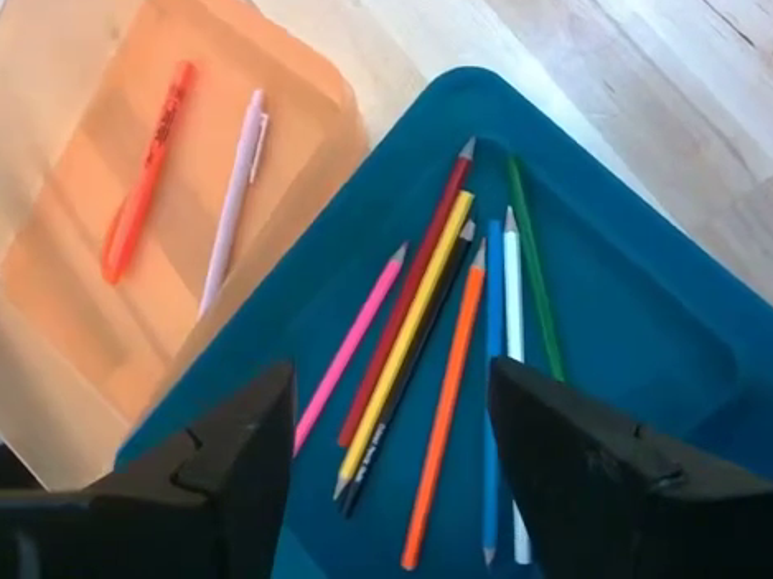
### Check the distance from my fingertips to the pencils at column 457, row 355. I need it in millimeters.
My estimate: 161mm.

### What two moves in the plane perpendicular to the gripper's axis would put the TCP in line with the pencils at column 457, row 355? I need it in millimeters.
It's 47mm right and 68mm down.

